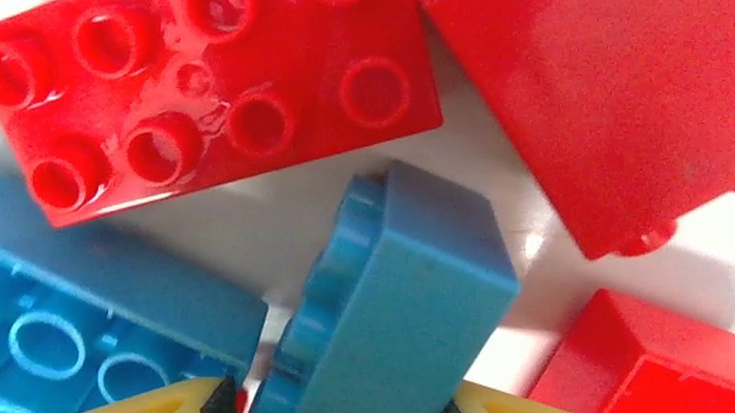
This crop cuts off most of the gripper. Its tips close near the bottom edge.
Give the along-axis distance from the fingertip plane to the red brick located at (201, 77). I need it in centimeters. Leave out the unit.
0.8
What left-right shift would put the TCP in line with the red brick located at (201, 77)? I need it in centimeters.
left: 1.9
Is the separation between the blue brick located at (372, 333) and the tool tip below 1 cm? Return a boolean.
false
